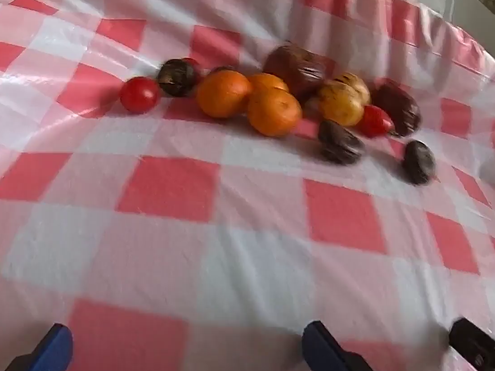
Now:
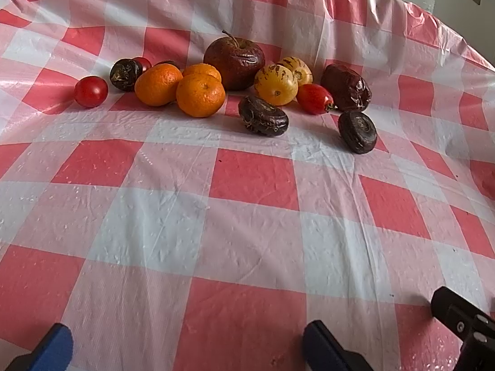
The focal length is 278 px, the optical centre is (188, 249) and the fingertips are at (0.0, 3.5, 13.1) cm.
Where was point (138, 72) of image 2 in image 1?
[193, 76]
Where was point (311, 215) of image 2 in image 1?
[401, 261]
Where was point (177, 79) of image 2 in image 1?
[247, 91]
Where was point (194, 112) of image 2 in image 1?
[268, 131]
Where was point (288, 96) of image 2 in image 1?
[354, 118]
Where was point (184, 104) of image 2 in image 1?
[258, 122]
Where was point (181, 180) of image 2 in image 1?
[280, 220]
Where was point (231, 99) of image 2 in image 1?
[304, 119]
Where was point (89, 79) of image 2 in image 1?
[139, 81]
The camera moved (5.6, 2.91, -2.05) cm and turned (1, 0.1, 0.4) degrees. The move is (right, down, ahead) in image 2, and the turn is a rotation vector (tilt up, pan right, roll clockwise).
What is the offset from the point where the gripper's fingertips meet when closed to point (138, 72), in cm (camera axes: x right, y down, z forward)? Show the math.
In image 1: (193, 76)
Lens distortion: too large to triangulate
Estimated depth ≈ 24.9 cm
Right of the camera ≈ -5.3 cm
Down from the camera ≈ -18.8 cm
From the fingertips = (right, down, depth) − fingertips = (-5.3, -18.8, 24.9) − (0.0, 3.5, 13.1) = (-5.3, -22.3, 11.8) cm
Between the fingers? no
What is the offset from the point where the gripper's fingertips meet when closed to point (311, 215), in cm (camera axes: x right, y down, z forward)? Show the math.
In image 1: (401, 261)
Lens distortion: too large to triangulate
Estimated depth ≈ 15.8 cm
Right of the camera ≈ 7.6 cm
Down from the camera ≈ -2.1 cm
From the fingertips = (right, down, depth) − fingertips = (7.6, -2.1, 15.8) − (0.0, 3.5, 13.1) = (7.6, -5.6, 2.7) cm
Between the fingers? no
